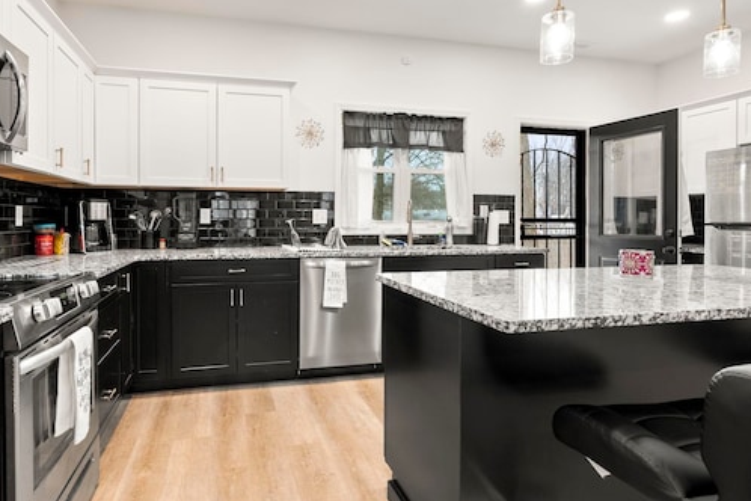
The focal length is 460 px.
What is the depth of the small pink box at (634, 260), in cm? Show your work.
Edge pixels: (618, 262), (654, 262)
Real span ≈ 15.8 cm
Span in pixels = 654 - 618 = 36 px
Depth = focal length × real span / span in pixels = 460 × 15.8 / 36 = 201.9 cm
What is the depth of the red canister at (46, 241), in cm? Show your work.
Edge pixels: (45, 223), (45, 256)
Real span ≈ 21.4 cm
Span in pixels = 256 - 223 = 33 px
Depth = focal length × real span / span in pixels = 460 × 21.4 / 33 = 298.3 cm
